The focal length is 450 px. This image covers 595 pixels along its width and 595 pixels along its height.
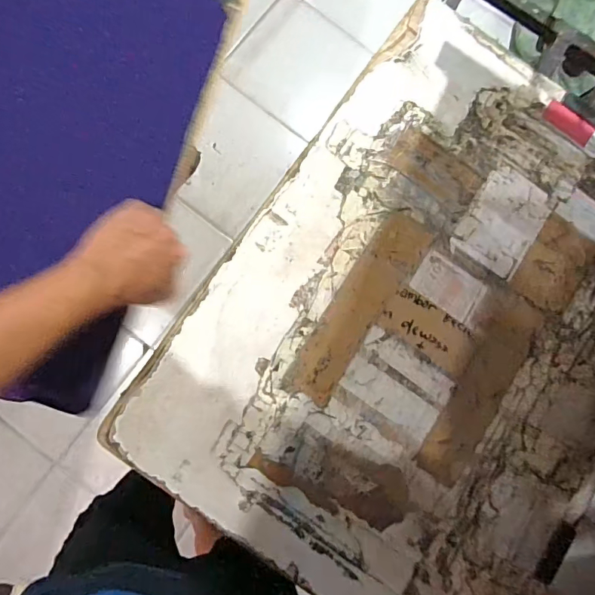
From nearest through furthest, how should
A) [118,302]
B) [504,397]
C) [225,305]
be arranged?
[118,302]
[225,305]
[504,397]

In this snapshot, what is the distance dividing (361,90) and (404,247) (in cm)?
24.3

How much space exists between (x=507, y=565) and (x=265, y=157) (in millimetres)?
1184

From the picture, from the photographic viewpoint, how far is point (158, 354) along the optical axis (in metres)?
0.592

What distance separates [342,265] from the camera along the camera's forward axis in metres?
0.634

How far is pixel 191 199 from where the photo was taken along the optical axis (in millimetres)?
1403

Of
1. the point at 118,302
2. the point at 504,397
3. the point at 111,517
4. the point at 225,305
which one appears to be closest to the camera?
the point at 118,302

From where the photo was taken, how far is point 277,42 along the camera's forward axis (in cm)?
146.7

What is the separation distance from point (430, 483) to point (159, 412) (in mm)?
376

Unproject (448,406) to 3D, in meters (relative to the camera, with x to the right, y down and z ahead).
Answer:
(0.205, 0.145, 0.653)

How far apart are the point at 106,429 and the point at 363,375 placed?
0.341 m

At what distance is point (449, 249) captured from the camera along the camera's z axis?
0.661 m

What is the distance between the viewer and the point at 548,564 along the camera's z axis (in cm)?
67.2

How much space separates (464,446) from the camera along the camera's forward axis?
0.657m

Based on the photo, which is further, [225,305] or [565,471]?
[565,471]

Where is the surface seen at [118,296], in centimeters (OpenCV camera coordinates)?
(-17.4, -0.3, 42.5)

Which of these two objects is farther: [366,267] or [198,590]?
[198,590]

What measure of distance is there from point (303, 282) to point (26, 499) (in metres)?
1.212

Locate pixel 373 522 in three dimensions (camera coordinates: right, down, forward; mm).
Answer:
(97, 290, 629)

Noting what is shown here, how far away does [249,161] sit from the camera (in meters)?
1.424

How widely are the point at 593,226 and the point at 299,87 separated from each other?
42.91 inches

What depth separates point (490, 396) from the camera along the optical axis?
0.662 m

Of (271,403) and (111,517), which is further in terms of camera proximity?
(111,517)
